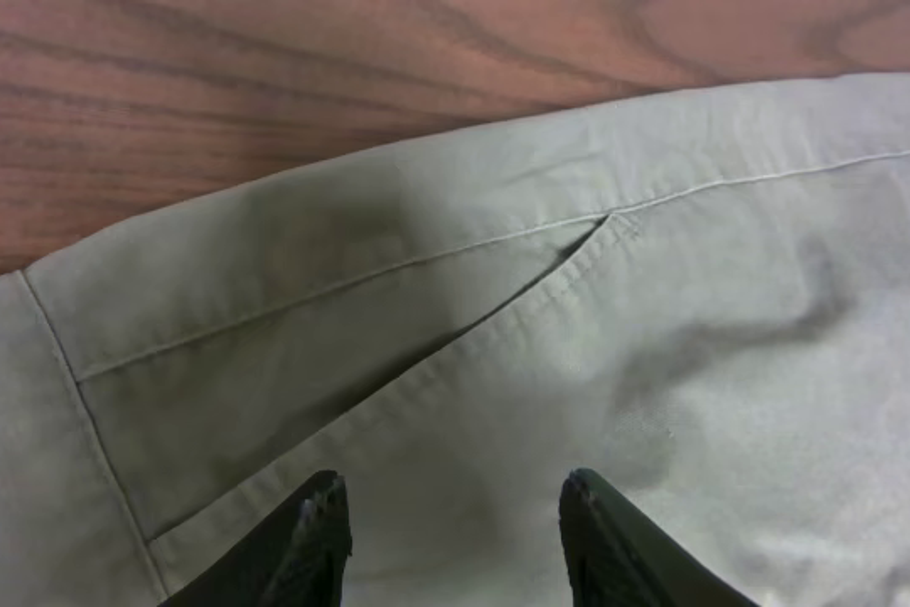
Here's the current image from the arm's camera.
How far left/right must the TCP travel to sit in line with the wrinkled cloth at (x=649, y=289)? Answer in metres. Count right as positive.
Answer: 0.067
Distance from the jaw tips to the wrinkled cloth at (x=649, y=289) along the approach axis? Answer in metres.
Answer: 0.102
